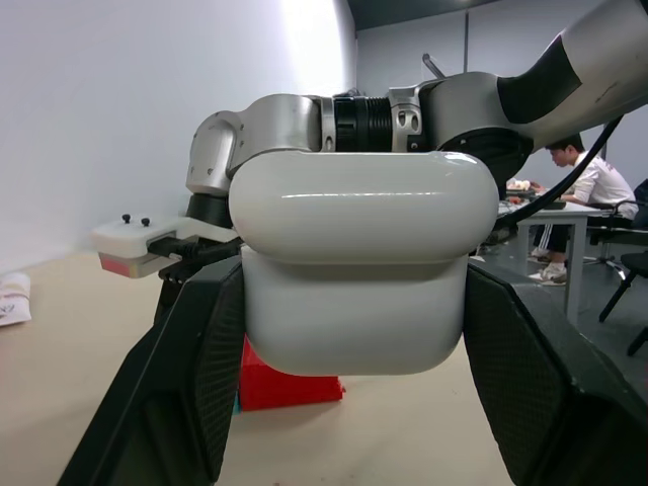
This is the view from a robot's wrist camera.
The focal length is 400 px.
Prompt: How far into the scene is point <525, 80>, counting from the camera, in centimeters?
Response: Looks like 26.2 cm.

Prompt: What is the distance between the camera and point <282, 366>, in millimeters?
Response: Roughly 90 mm from the viewpoint.

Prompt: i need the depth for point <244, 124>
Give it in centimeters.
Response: 28.3 cm from the camera.

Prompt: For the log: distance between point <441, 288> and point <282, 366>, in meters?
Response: About 0.039 m apart.

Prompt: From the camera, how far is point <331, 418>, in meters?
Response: Somewhere near 0.295 m.

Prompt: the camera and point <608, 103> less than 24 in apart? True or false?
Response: True

